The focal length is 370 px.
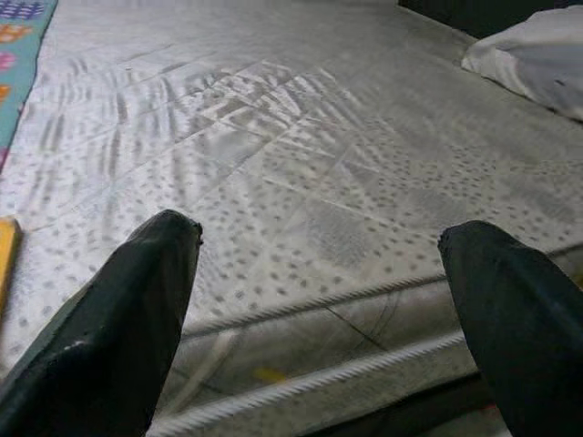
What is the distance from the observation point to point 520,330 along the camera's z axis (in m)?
0.07

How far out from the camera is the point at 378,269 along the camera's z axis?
35.5 cm

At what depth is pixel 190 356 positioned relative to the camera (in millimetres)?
278

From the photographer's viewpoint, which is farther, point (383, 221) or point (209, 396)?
point (383, 221)

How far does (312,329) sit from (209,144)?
297 mm

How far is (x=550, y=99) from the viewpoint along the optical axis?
798mm

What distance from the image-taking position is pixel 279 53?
33.34 inches

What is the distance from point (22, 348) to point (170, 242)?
0.848 ft

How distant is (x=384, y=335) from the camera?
1.099 feet

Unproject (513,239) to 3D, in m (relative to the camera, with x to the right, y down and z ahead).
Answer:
(0.049, 0.006, 0.083)

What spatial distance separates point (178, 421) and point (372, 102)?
58.8 centimetres

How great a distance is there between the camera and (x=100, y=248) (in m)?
0.34

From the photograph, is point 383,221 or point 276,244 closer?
point 276,244

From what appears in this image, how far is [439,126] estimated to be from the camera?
64.1 centimetres

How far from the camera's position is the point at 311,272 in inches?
13.43

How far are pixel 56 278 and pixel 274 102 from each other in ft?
1.43

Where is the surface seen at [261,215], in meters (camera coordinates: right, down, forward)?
(-0.033, 0.001, 0.395)

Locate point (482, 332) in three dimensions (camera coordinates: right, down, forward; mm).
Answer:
(42, 27, 83)

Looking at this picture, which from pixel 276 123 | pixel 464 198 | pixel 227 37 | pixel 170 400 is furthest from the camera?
pixel 227 37

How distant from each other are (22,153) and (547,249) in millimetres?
612

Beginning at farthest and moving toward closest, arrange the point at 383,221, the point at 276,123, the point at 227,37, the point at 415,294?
the point at 227,37 → the point at 276,123 → the point at 383,221 → the point at 415,294

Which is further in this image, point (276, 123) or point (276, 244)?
point (276, 123)

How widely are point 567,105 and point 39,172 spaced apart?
936 mm
